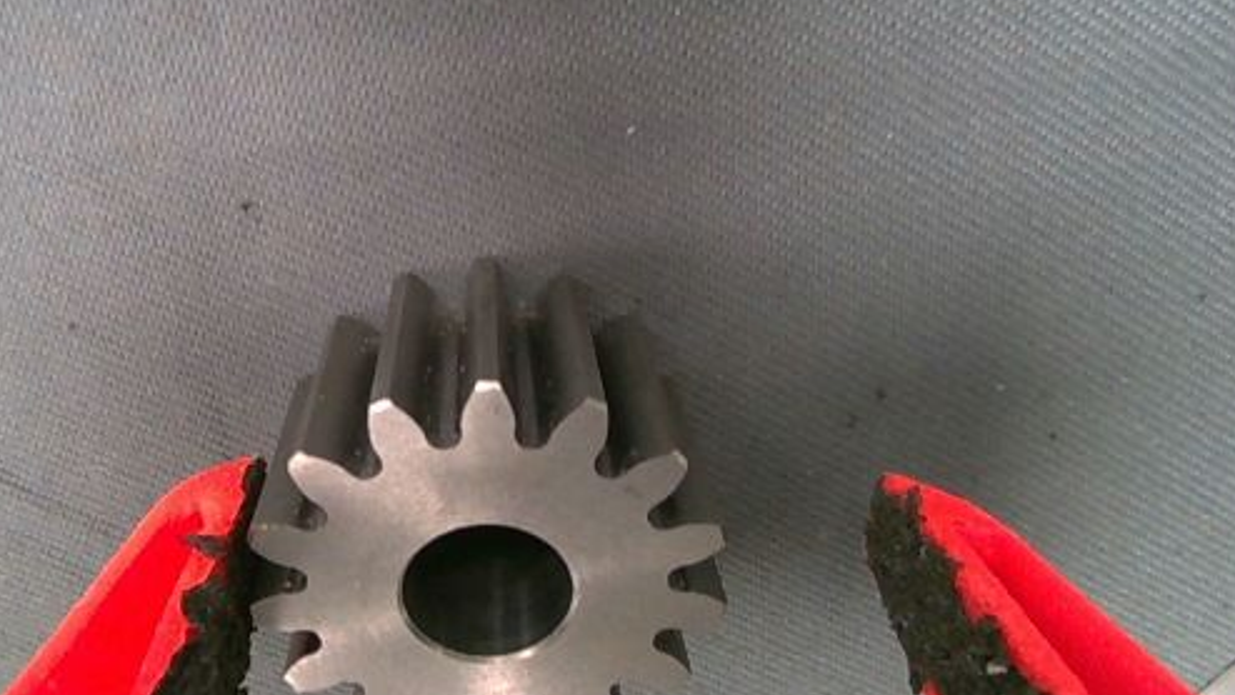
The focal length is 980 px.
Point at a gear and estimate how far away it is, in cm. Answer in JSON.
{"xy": [493, 566], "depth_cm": 9.4}
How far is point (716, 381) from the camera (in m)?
0.108
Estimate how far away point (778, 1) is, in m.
0.091
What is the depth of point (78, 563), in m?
0.117
